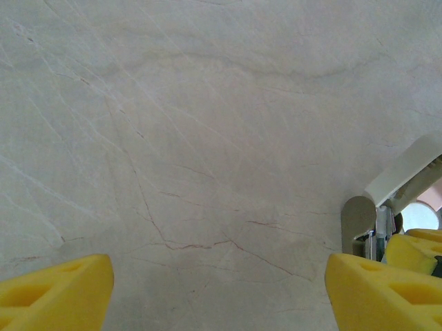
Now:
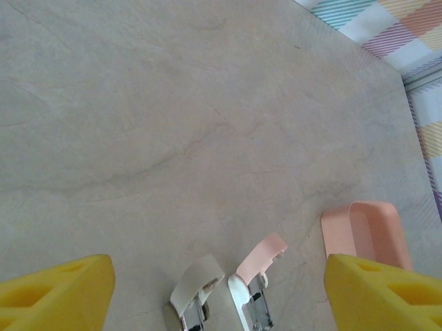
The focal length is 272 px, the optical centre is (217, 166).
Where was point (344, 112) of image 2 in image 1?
out of view
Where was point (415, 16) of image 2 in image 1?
out of view
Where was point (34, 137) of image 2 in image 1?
[230, 18]
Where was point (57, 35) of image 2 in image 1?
out of view
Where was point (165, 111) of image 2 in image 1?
[334, 27]
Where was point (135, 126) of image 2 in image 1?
[309, 33]
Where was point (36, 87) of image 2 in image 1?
out of view
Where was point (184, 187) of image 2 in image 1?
[353, 103]
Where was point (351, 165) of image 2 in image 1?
out of view
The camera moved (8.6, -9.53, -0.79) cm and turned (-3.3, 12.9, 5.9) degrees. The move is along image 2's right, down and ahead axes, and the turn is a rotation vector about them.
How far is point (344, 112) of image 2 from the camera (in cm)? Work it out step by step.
Same point in image 1: out of view, so can't triangulate
Estimated depth: about 46.9 cm
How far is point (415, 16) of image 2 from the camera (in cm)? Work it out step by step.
Same point in image 1: out of view, so can't triangulate
Estimated depth: about 52.2 cm
